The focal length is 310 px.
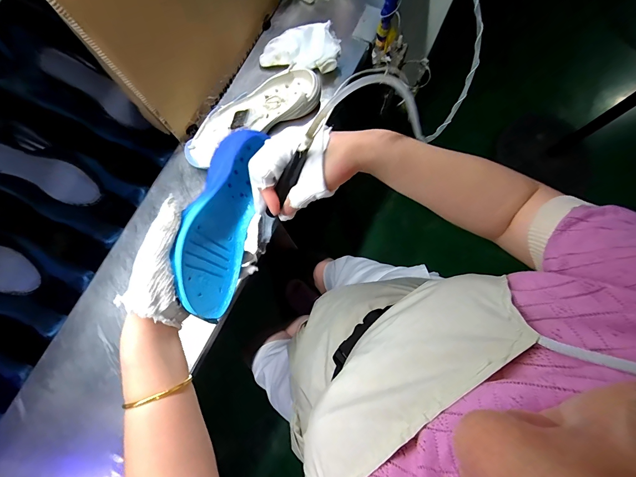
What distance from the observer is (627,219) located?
24.6cm

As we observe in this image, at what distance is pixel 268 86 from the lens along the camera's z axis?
620 millimetres

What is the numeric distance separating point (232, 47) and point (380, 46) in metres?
0.31

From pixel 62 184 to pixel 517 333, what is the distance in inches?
30.50

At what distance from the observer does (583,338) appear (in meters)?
0.20

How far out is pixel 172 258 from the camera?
1.041ft

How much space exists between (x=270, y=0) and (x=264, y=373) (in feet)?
2.62

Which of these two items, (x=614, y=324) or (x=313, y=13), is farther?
(x=313, y=13)

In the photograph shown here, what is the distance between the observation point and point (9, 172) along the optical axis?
23.30 inches

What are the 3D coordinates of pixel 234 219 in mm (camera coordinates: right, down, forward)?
(-103, -23, 386)

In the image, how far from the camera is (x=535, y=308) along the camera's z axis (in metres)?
0.23

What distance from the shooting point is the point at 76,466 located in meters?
0.51

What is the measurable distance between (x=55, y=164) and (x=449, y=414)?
0.77m

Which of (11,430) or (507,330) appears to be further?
(11,430)

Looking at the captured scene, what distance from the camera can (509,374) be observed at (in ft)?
0.73

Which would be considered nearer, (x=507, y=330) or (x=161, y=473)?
(x=507, y=330)

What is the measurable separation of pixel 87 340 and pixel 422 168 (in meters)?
0.60

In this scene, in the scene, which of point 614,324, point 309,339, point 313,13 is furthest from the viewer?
point 313,13

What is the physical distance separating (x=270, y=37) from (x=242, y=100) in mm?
173

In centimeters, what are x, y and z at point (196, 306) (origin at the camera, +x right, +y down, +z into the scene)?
(-12.6, 7.1, 32.5)

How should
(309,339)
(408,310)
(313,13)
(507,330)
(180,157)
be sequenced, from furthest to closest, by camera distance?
(313,13), (180,157), (309,339), (408,310), (507,330)

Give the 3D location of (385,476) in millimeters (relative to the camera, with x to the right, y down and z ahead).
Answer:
(46, 163, 214)

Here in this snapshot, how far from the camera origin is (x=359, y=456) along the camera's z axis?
0.23 metres
